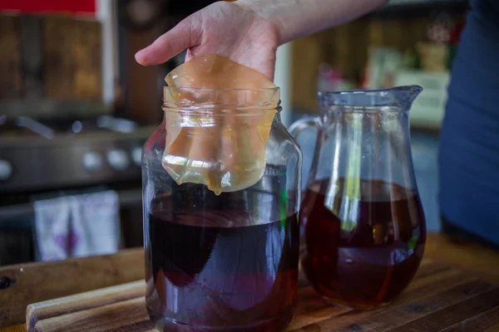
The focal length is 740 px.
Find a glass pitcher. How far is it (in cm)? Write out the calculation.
Location: (362, 199)
Endpoints: (358, 307), (367, 90)
Size in pixels = sqrt((367 - 358)^2 + (307 - 90)^2) = 217 px
Physical size: about 23.5 cm
Distance = focal length * physical size / size in pixels = 740 * 23.5 / 217 = 80.1 cm
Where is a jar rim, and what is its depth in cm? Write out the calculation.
Location: (220, 100)
Endpoints: (163, 100), (279, 100)
Size in pixels = 279 - 163 = 116 px
Physical size: about 11.3 cm
Distance = focal length * physical size / size in pixels = 740 * 11.3 / 116 = 72.1 cm
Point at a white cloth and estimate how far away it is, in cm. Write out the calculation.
Location: (77, 226)
Endpoints: (36, 234), (119, 217)
Size in pixels = sqrt((119 - 36)^2 + (234 - 217)^2) = 85 px
Physical size: about 21.7 cm
Distance = focal length * physical size / size in pixels = 740 * 21.7 / 85 = 188.9 cm
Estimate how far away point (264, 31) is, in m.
0.836
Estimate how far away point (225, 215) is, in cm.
75.3
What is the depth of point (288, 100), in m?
2.685
